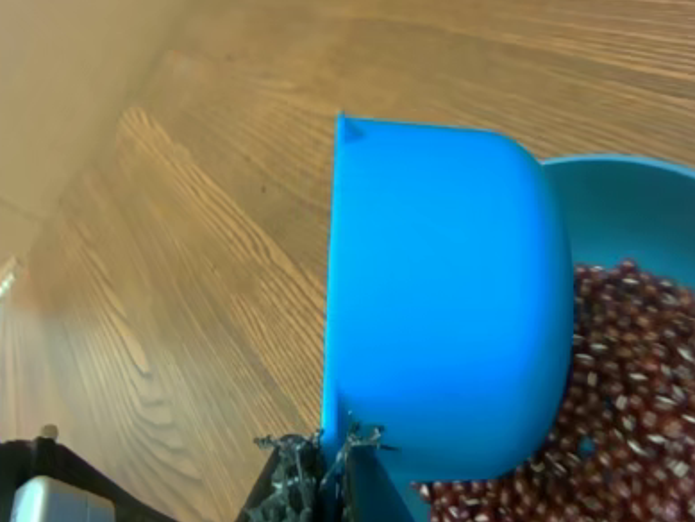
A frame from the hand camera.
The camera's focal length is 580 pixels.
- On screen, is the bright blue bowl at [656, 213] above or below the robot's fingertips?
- Above.
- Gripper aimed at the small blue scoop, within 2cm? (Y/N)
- N.
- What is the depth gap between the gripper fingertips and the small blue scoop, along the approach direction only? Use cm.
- Roughly 1.3cm.
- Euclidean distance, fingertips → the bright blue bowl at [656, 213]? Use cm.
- Roughly 15.7cm.
